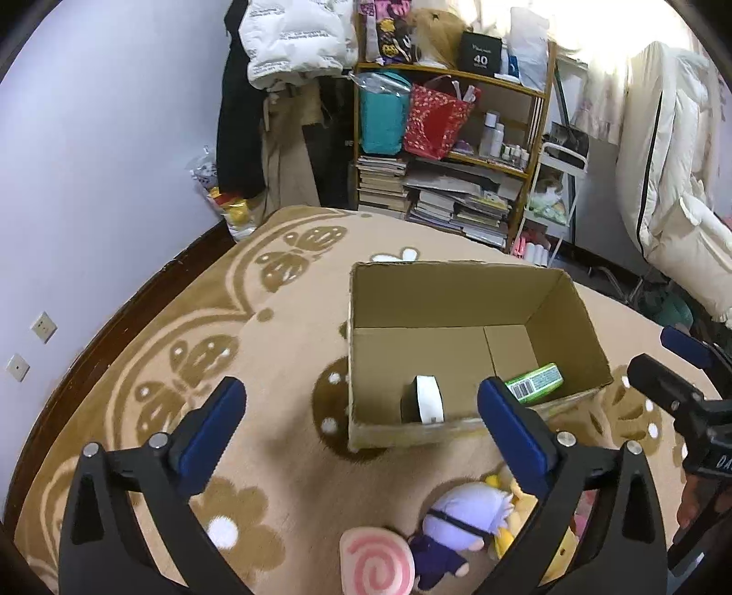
[request] Check if the spot at pixel (x=269, y=249) is closer to camera than the spot at pixel (x=357, y=91). Return a boolean.
[reply] True
[request] the depth at the spot at pixel (x=495, y=256)? In centimetres, please. Reply in plain English.
[reply] Its depth is about 48.5 cm.
[request] Find the depth of the spot at pixel (x=576, y=276). In centimetres, please. Reply in plain English.
[reply] That's 110.9 cm.
